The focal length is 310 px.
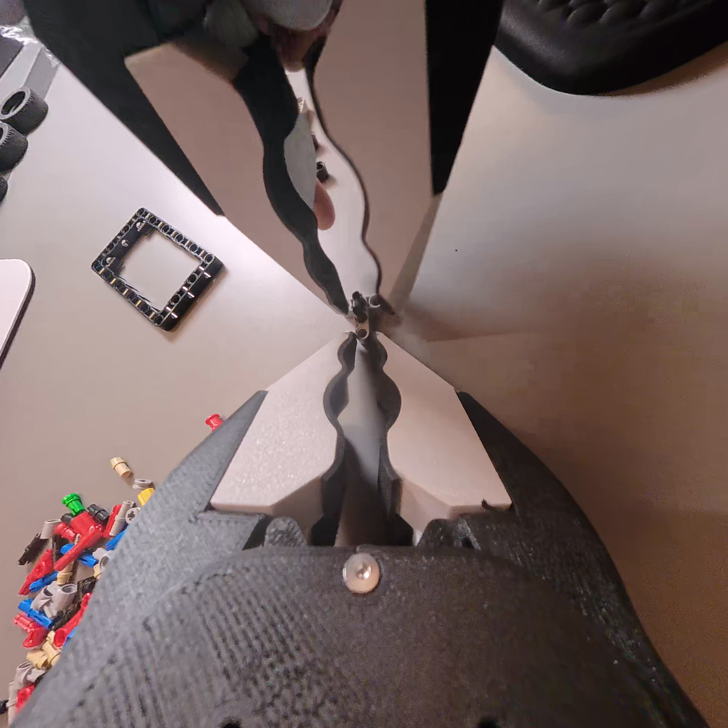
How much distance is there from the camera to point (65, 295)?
0.222 metres

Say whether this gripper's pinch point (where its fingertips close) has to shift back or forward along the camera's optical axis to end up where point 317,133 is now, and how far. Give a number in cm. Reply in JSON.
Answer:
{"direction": "forward", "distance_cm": 5.4}

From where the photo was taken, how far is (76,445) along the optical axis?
183 millimetres

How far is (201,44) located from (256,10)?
2.0cm

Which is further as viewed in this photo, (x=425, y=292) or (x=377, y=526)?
(x=425, y=292)

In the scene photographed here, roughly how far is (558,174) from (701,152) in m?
0.060

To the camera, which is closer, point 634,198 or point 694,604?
point 694,604

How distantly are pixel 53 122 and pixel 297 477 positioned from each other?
1.467 feet

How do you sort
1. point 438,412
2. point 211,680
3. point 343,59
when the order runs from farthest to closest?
point 438,412, point 343,59, point 211,680

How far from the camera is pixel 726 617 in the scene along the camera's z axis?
10.0 centimetres

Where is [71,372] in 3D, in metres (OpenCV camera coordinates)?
(-0.192, 0.006, 0.200)

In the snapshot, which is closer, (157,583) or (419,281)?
(157,583)

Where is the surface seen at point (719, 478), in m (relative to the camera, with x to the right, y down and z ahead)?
(0.128, 0.041, 0.110)

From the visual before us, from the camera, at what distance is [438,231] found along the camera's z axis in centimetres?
16.5

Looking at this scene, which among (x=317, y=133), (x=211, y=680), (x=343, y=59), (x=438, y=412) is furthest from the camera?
(x=317, y=133)

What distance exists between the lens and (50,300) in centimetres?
22.4

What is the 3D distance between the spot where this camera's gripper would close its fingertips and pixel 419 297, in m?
0.035

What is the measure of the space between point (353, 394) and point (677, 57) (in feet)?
0.765

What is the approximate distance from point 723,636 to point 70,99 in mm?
571

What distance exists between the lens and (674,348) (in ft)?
0.407

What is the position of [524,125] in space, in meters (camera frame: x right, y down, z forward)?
(0.090, -0.133, 0.170)

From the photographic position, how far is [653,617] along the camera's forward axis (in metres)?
0.104

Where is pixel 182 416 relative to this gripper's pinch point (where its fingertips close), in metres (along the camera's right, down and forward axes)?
(-0.101, 0.044, 0.018)

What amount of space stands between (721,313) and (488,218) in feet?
0.339

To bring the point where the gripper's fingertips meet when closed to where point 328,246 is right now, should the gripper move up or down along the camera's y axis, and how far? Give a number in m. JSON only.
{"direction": "up", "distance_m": 0.055}

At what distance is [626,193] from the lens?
14.6 cm

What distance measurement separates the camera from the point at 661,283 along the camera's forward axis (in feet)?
0.433
